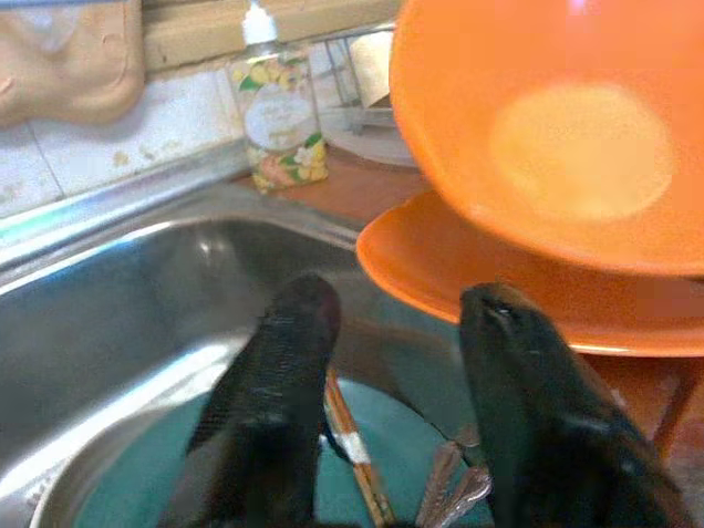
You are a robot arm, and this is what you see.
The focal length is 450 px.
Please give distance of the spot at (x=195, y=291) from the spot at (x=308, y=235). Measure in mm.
135

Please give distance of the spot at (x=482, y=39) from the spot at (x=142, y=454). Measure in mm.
318

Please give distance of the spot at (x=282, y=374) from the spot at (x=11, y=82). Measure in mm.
425

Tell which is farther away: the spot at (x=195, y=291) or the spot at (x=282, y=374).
spot at (x=195, y=291)

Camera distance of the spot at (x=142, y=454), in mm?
288

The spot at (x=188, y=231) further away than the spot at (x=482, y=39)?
yes

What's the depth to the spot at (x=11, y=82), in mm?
359

